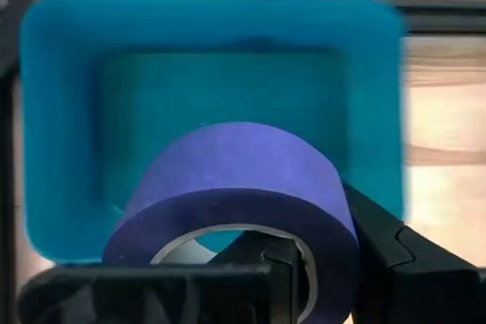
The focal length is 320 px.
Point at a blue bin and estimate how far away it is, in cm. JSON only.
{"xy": [148, 66], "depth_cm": 21.7}
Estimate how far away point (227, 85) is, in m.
0.22
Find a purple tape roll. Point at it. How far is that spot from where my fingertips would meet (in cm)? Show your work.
Where the fingertips would meet: pixel (317, 203), depth ≈ 11.0 cm
Purple tape roll: pixel (239, 177), depth ≈ 6.5 cm
Forward = object depth − fingertip depth = 6.5 − 11.0 = -4.5 cm
Right of the fingertips ≈ -2.0 cm
Down from the fingertips ≈ -1.3 cm
Straight-line distance = √(forward² + right² + down²) = √((-4.5)² + (-2.0)² + (-1.3)²) = 5.1 cm
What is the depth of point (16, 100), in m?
0.21
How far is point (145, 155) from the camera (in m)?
0.22
